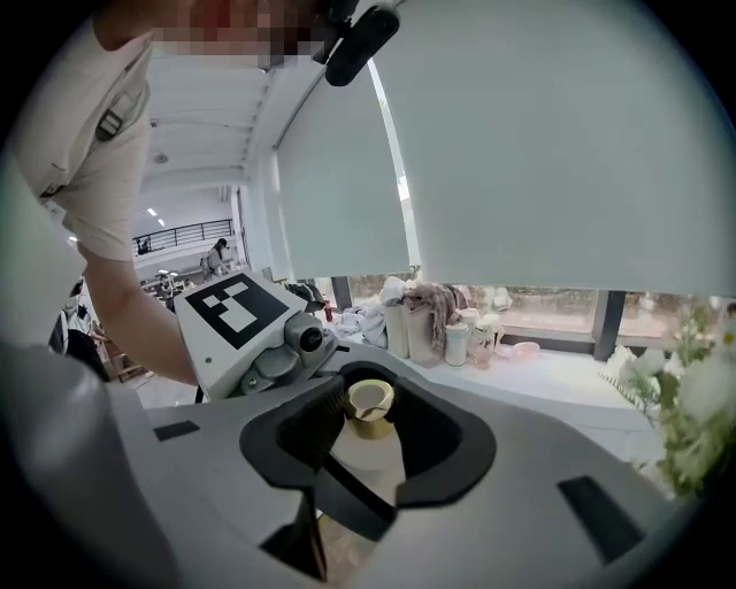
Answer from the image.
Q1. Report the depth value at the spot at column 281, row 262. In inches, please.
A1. I'd say 79.5 in.

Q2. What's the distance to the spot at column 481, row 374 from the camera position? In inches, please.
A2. I'd say 21.3 in.

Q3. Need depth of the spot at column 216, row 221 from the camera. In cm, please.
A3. Roughly 522.9 cm from the viewpoint.

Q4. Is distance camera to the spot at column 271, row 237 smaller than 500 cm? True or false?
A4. True.

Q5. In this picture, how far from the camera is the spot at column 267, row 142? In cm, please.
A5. I'd say 163.0 cm.

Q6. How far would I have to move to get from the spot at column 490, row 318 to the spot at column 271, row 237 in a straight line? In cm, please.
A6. Straight line: 227.2 cm.

